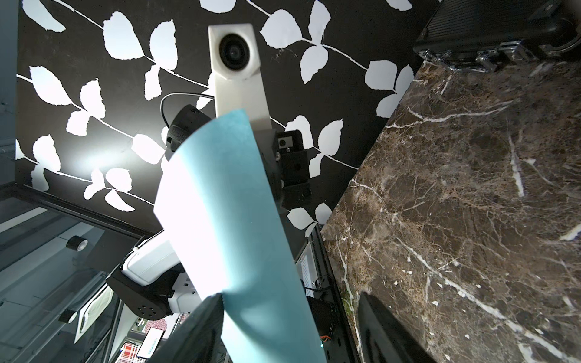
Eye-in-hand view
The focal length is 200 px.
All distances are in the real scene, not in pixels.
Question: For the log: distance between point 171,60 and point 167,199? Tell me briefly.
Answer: They're about 0.591m apart.

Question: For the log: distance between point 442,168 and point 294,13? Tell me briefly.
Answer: They're about 0.474m apart.

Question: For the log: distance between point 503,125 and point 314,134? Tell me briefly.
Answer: They're about 0.407m apart.

